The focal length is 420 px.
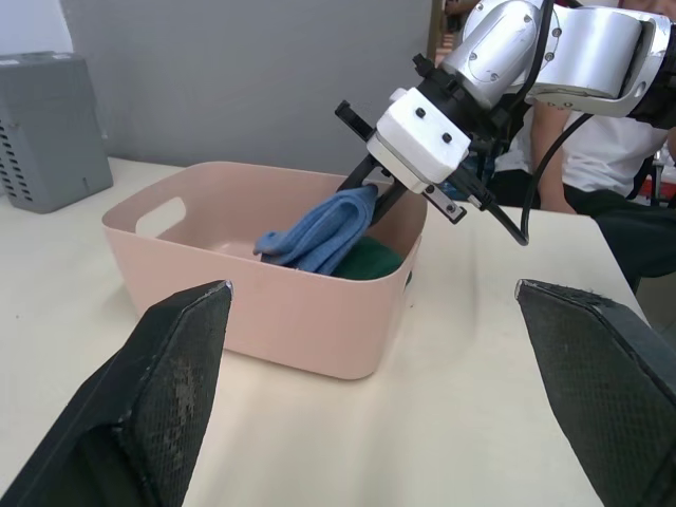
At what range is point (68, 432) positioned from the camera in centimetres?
5.5

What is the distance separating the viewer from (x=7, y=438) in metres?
0.262

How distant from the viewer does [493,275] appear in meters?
0.434

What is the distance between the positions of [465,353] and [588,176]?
100.0 centimetres

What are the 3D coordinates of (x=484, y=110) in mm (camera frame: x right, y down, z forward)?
(90, -90, 261)

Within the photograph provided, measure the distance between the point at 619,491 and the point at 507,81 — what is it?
24.8 centimetres

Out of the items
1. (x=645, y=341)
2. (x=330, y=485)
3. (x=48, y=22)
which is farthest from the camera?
(x=48, y=22)

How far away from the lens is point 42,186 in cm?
53.0

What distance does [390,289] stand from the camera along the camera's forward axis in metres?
0.251

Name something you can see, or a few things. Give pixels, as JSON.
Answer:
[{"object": "pink container", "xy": [317, 317]}]

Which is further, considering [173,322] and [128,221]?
[128,221]

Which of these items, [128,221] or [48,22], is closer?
[128,221]

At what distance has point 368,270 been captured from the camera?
0.329m

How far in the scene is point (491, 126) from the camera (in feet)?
0.880

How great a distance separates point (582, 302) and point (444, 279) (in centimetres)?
35.6

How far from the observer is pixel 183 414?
0.070 metres

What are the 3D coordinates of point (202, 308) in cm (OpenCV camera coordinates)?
(-2.7, 1.1, 8.1)

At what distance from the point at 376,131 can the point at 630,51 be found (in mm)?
165
